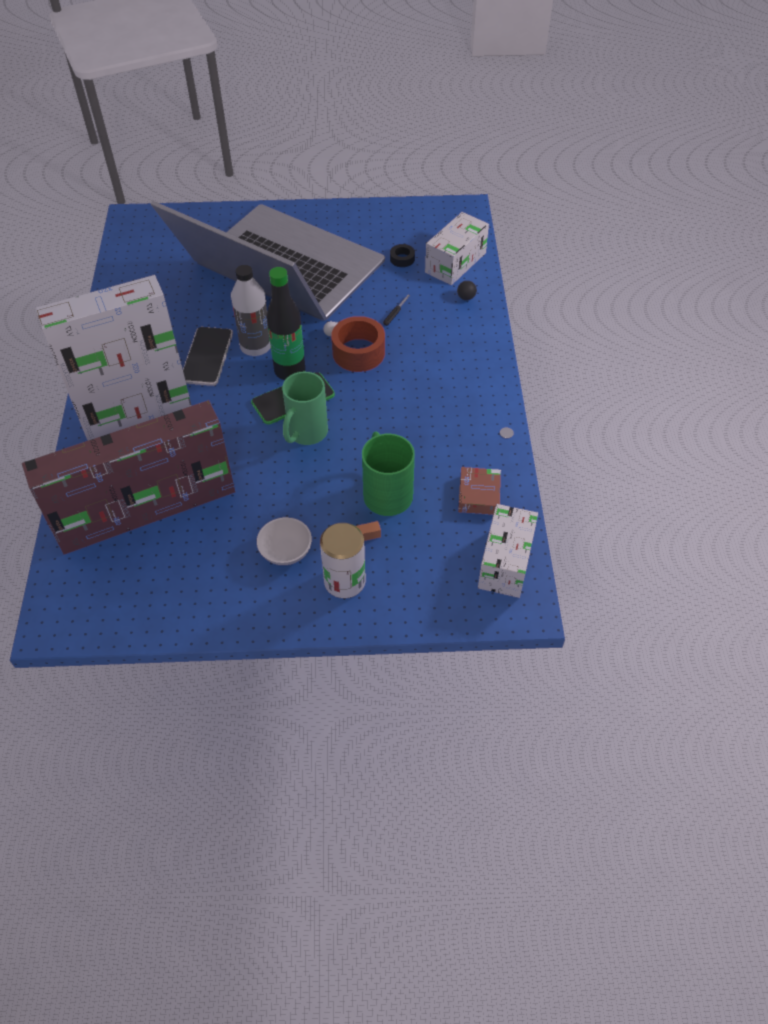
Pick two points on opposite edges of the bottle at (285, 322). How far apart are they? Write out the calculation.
Real size ≈ 5.7 cm
Edge pixels: (268, 325), (300, 320)
Size in the image = √((300 - 268)² + (325 - 320)²) = 32 px
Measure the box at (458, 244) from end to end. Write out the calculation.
Real size ≈ 15.2 cm
Edge pixels: (429, 273), (483, 222)
Size in the image = √((483 - 429)² + (273 - 222)²) = 74 px
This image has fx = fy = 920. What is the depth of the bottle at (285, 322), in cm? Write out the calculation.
Depth = focal length × real size / size in the image = 920 × 5.7 / 32 = 163.9 cm
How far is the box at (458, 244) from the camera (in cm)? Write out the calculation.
Depth = focal length × real size / size in the image = 920 × 15.2 / 74 = 189.0 cm
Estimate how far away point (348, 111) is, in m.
3.40
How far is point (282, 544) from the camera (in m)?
1.51
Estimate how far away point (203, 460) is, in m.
1.49
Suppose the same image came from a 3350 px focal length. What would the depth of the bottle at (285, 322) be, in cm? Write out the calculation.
Depth = focal length × real size / size in the image = 3350 × 5.7 / 32 = 596.7 cm
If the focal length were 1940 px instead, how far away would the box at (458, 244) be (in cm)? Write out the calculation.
Depth = focal length × real size / size in the image = 1940 × 15.2 / 74 = 398.5 cm
